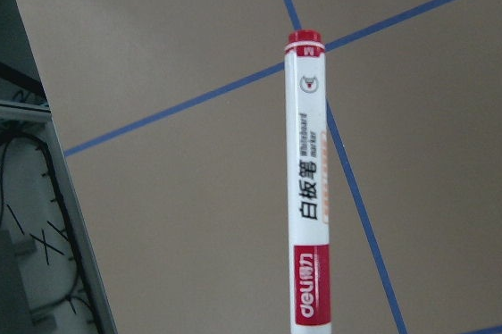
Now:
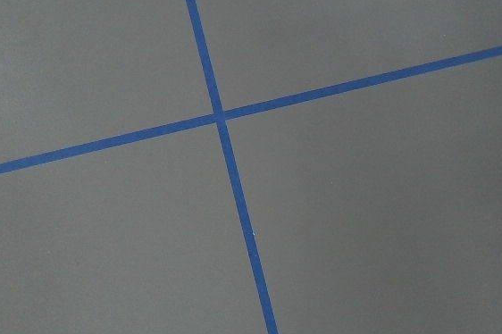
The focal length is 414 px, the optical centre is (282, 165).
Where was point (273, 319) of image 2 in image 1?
[365, 211]
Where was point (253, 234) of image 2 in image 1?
[343, 146]
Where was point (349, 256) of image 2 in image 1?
[426, 158]
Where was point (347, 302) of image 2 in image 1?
[426, 195]
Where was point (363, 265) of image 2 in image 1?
[439, 164]
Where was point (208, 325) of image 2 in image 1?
hidden
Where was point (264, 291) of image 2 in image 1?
[356, 190]
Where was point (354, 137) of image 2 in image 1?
[424, 55]
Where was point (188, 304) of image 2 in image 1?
hidden
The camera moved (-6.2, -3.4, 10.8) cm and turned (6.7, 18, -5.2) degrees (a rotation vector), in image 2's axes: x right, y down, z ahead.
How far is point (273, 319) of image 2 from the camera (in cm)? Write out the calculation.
Match in image 1: (365, 211)
Lens distortion: small
With the camera's turn undone = (365, 211) rotated by (-6.7, -18, 5.2) degrees = (227, 262)
Disparity in y = 262 − 319 = -57 px
Pixels from centre = 262 − 165 = 97 px
Depth = (focal length × move down − pixels from centre × move ahead) ÷ disparity = (414 × (-3.4) − 97 × 10.8) ÷ (-57) = (-1407.6 − 1047.6) ÷ (-57) = -2455.2 ÷ (-57) = 43.1 cm
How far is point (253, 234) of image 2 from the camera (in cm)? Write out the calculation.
Match in image 1: (343, 146)
Lens distortion: small
With the camera's turn undone = (343, 146) rotated by (-6.7, -18, 5.2) degrees = (211, 194)
Disparity in x = 211 − 253 = -42 px
Pixels from centre = 211 − 282 = -71 px
Depth = (focal length × move right − pixels from centre × move ahead) ÷ disparity = (414 × (-6.2) − (-71) × 10.8) ÷ (-42) = (-2566.8 − (-766.8)) ÷ (-42) = -1800 ÷ (-42) = 42.9 cm
